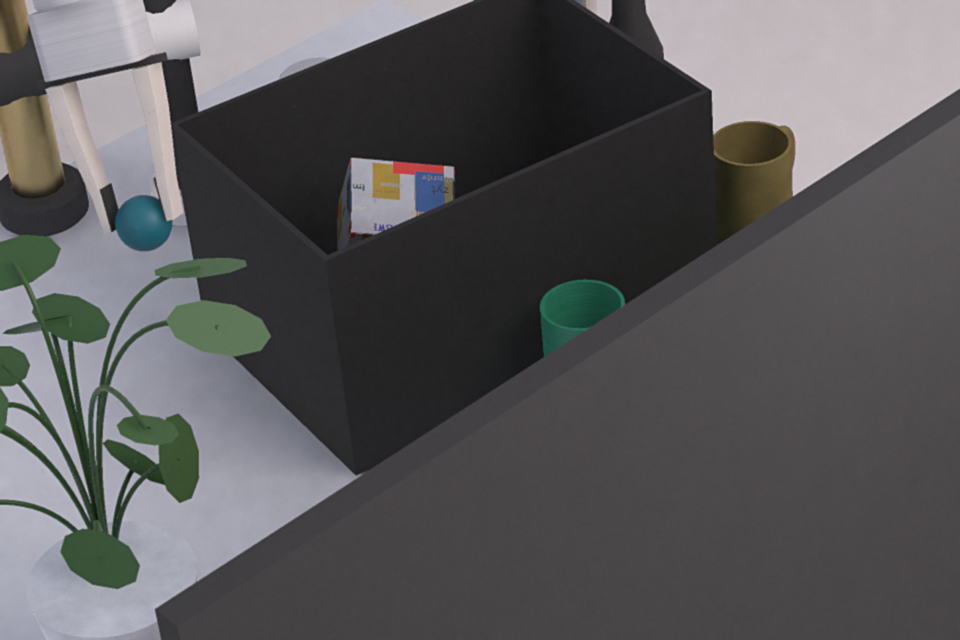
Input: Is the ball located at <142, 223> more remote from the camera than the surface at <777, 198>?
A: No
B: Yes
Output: A
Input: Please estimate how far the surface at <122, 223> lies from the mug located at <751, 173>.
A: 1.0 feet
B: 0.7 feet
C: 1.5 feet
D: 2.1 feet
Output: D
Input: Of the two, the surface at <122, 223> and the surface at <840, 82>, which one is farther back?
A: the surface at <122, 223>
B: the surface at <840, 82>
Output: B
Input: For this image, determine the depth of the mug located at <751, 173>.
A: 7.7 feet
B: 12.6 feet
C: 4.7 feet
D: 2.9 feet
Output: A
